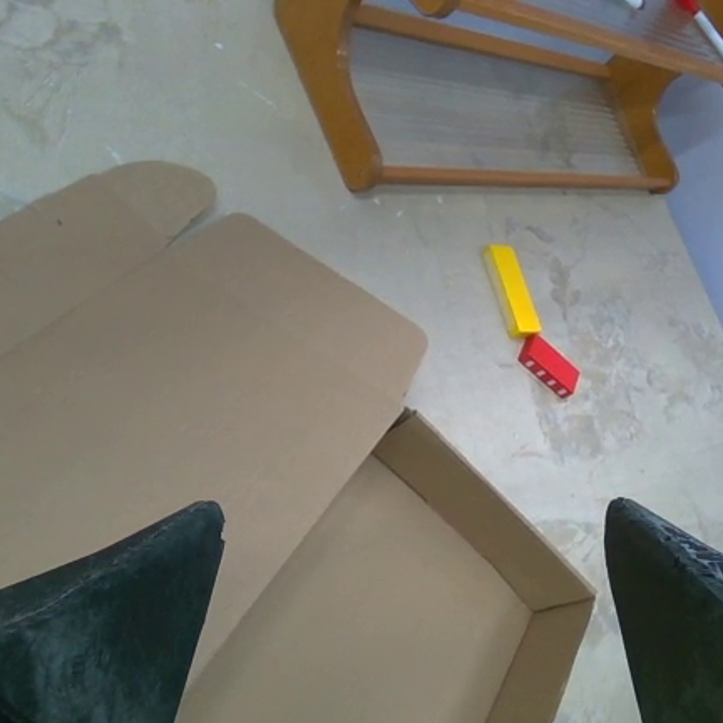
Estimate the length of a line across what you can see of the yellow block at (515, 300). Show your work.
True size ≈ 8.9 cm
Edges: (496, 245), (527, 335)
Apparent size = √((527 - 496)² + (335 - 245)²) = 95 px
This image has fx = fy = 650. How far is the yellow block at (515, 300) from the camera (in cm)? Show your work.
Depth = focal length × true size / apparent size = 650 × 8.9 / 95 = 60.9 cm
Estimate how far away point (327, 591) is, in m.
0.40
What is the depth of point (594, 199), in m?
0.75
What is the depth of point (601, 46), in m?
0.54
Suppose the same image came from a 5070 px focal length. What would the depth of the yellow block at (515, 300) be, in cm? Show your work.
Depth = focal length × true size / apparent size = 5070 × 8.9 / 95 = 475.0 cm
